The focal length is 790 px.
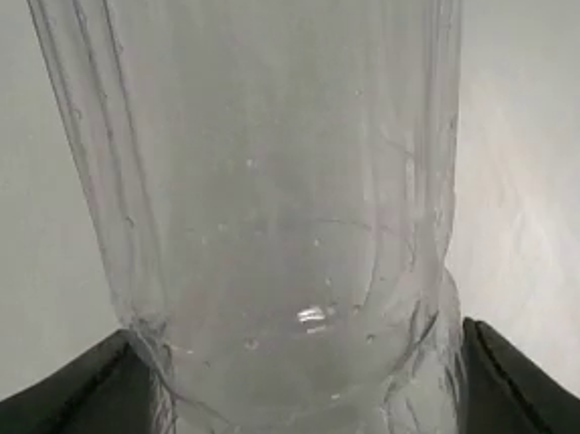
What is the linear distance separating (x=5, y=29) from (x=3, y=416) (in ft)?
1.134

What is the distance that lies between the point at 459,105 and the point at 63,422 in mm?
295

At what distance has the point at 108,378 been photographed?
0.112 m

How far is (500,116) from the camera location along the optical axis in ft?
1.170

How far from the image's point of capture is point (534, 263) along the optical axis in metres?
0.345

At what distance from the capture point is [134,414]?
0.127m

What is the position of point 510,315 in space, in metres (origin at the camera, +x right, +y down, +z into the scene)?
(0.098, 0.044, 0.344)

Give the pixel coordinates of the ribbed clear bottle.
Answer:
(287, 221)

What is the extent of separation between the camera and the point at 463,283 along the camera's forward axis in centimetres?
35.0

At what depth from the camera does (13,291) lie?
0.386m

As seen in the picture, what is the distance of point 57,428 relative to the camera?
0.094 m

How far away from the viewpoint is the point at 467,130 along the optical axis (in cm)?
35.9

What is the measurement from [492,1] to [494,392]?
0.951 feet

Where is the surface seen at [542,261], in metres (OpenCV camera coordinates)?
(0.112, 0.020, 0.344)
